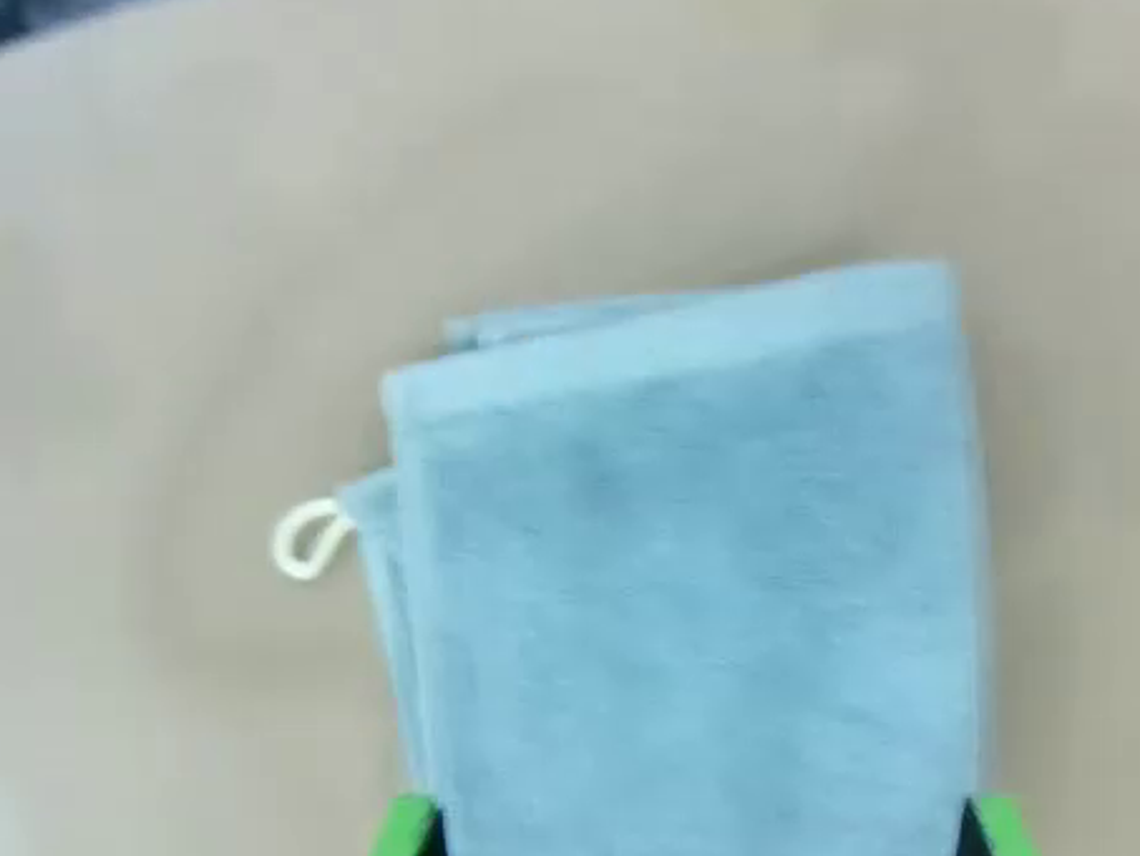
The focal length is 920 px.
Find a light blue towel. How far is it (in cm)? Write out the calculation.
Location: (670, 535)
Edges: (388, 654), (980, 578)
Size in pixels = sqrt((980 - 388)^2 + (654 - 578)^2) = 597 px
Actual size: about 18.6 cm
Distance from the camera = focal length * actual size / size in pixels = 920 * 18.6 / 597 = 28.7 cm
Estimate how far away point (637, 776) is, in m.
0.27
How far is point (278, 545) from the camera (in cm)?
29.1
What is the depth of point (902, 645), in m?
0.26
